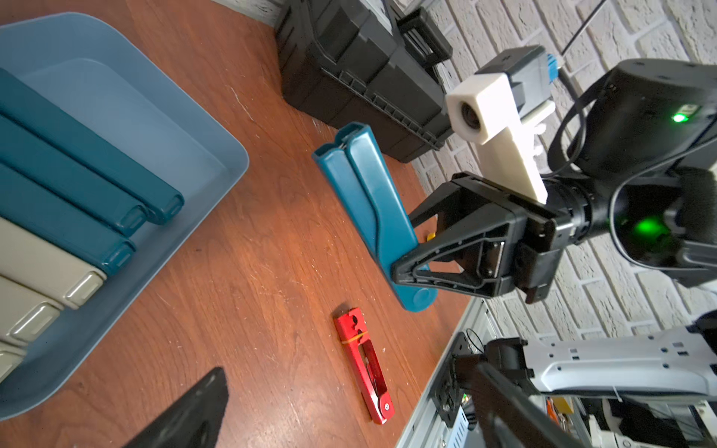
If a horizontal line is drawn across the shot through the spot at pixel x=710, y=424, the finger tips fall above it.
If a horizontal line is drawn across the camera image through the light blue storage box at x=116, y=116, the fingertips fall below it.
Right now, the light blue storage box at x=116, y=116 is 0.335 metres from the gripper tips.
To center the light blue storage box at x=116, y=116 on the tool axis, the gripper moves 0.245 metres to the left and 0.069 metres up.
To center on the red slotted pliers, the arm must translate right.
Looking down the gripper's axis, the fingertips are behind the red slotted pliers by 0.167 metres.
